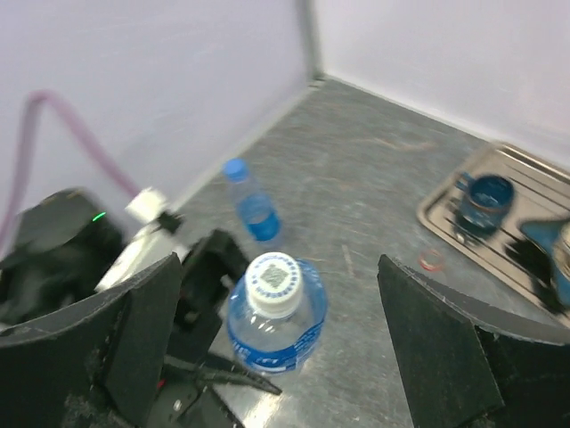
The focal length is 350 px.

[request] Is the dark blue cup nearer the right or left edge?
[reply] right
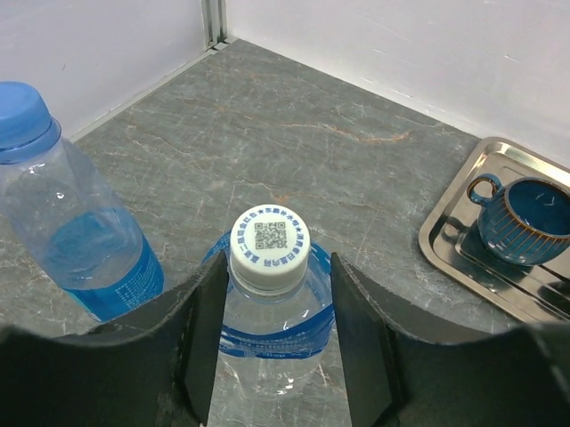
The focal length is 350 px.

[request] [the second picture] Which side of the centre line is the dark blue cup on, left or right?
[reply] right
